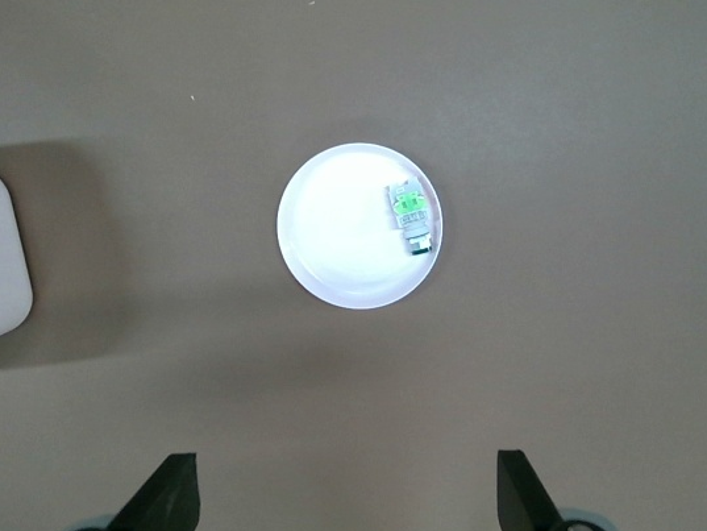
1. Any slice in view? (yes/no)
no
2. How far do you reckon the surface at x=510, y=73 is from the plate at x=332, y=241?
Going straight from the surface at x=510, y=73 to the plate at x=332, y=241 covers 0.270 metres.
